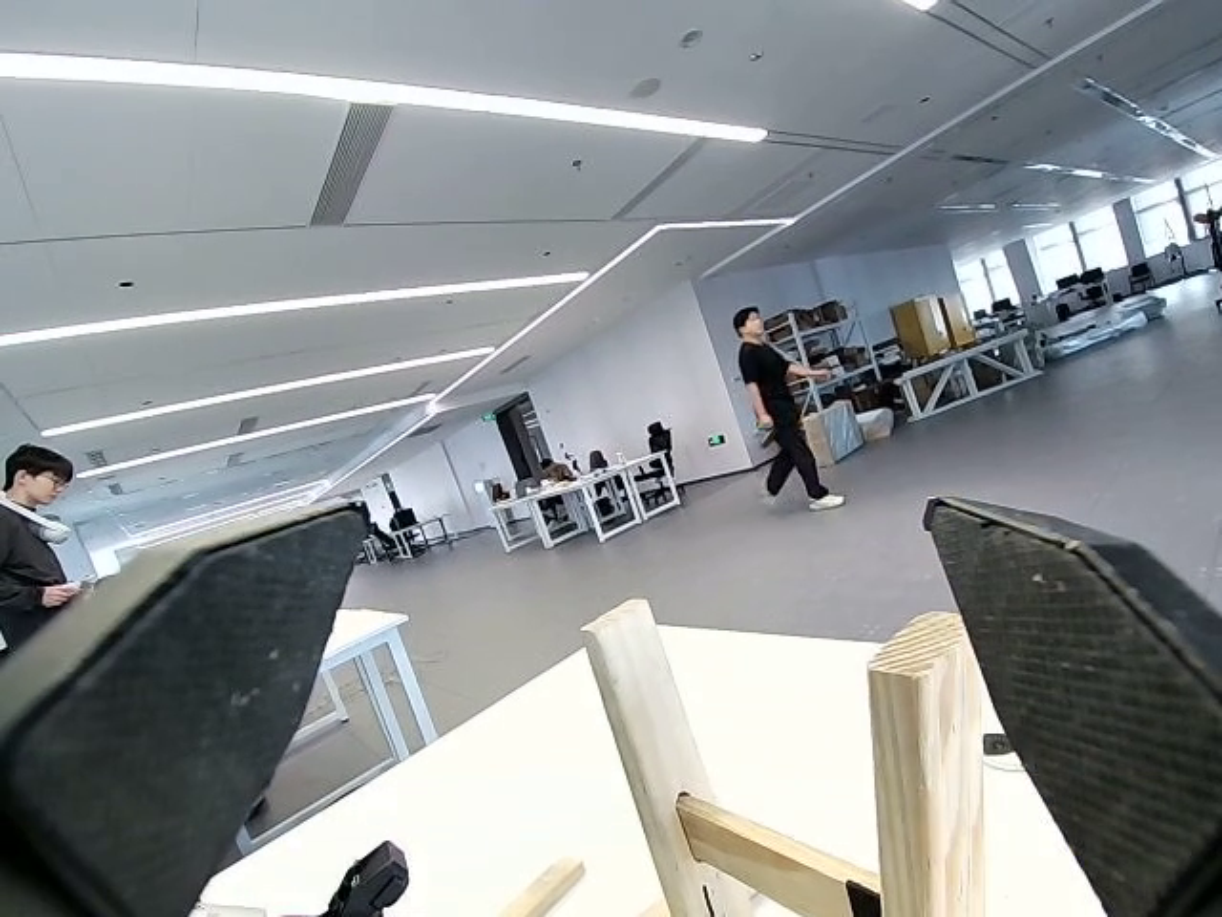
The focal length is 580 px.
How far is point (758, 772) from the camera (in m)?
0.504
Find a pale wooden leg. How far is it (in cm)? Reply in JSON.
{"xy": [923, 677], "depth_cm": 15.3}
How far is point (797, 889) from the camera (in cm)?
22.6
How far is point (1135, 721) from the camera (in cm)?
5.5
